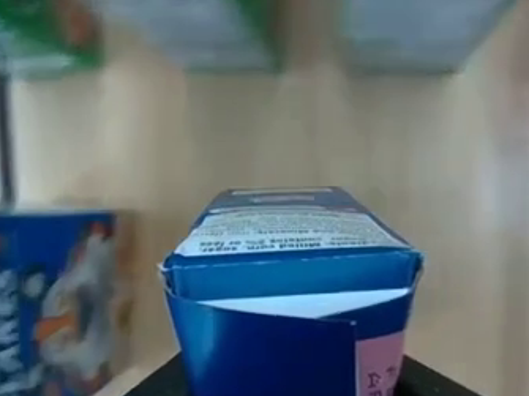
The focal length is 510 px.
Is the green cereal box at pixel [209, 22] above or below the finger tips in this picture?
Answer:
above
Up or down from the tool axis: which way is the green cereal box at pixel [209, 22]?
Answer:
up
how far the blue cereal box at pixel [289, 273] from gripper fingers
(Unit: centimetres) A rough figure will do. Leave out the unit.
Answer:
4
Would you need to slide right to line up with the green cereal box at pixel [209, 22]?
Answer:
no
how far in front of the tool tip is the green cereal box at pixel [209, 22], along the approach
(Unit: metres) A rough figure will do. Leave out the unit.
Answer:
0.06
